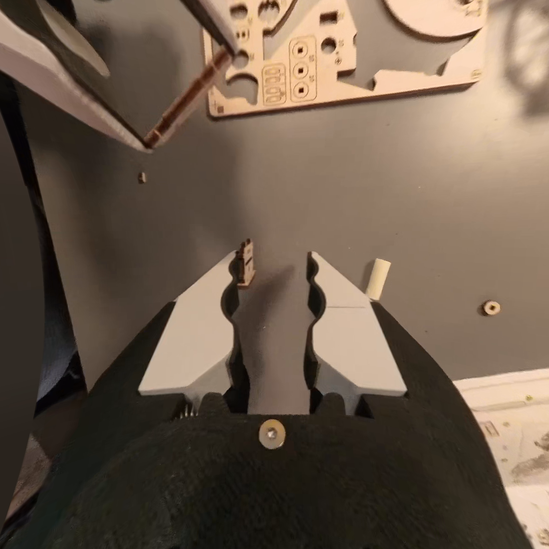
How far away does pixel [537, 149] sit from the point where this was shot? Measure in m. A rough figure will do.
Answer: 0.14
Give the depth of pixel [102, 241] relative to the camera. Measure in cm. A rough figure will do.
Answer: 19
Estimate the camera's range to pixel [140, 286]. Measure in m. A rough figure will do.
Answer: 0.19
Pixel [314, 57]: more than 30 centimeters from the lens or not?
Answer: No
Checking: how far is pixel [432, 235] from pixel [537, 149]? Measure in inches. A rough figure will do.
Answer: 3
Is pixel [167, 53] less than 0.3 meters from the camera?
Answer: Yes
